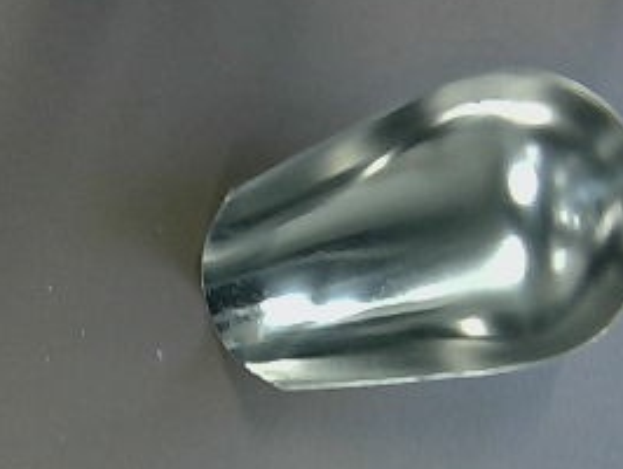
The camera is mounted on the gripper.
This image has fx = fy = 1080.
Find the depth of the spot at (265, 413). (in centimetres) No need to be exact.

38 centimetres

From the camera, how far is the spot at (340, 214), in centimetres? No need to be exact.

37 centimetres

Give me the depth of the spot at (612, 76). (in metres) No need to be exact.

0.43 metres

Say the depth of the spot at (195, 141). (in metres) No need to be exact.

0.38 metres

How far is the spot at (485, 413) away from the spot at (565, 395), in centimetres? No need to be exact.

3 centimetres

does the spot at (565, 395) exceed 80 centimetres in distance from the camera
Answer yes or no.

No

